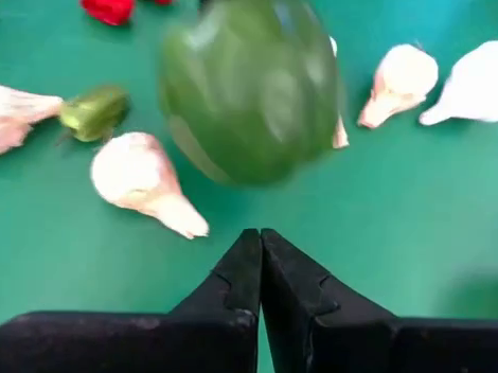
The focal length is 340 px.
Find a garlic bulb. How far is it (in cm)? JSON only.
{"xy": [487, 85], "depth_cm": 24.4}
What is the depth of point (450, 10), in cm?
33.5
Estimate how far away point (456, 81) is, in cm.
25.9
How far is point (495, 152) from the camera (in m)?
0.28
